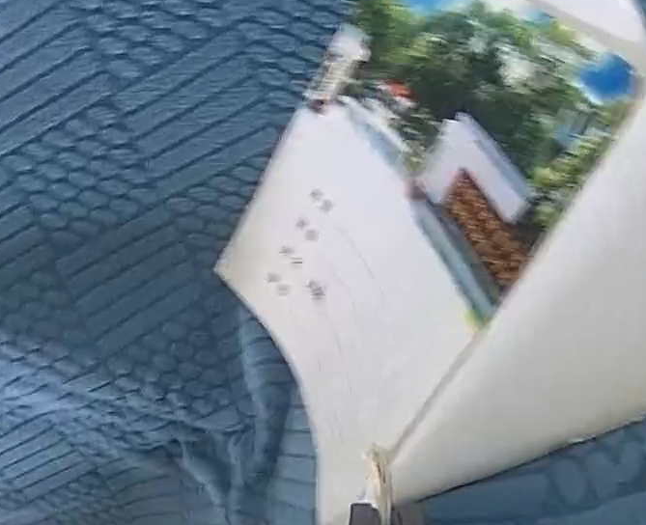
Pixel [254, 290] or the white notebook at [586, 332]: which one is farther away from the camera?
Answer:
Pixel [254, 290]
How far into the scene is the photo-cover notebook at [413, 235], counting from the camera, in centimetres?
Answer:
Roughly 23.1 centimetres
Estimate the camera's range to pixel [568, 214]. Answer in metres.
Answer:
Roughly 0.166 metres
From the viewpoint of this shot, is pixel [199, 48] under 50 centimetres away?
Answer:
Yep
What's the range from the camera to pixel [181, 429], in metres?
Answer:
Roughly 0.357 metres
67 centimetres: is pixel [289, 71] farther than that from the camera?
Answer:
Nope
